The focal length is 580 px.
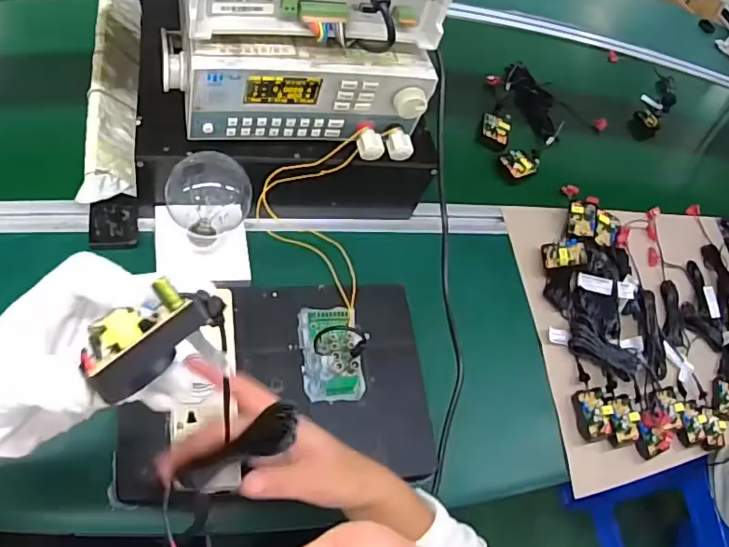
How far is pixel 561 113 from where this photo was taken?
879 mm

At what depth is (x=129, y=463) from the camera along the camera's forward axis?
424mm

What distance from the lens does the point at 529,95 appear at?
0.876 m

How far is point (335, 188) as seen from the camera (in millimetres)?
616

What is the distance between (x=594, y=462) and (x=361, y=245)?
14.19 inches

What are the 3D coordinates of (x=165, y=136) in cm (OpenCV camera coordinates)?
(-17.6, -12.4, 48.2)

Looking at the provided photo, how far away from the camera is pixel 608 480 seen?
22.43 inches

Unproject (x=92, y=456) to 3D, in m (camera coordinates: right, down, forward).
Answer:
(-0.216, 0.154, 0.414)

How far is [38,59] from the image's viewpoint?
0.731 m

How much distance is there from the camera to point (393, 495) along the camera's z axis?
0.399 metres

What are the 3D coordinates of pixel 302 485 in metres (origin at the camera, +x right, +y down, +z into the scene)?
(-0.035, 0.133, 0.343)

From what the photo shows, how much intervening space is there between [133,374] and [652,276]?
0.740m

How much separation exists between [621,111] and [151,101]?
2.774 feet

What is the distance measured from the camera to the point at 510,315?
0.635 meters

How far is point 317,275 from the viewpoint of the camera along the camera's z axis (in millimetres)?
546
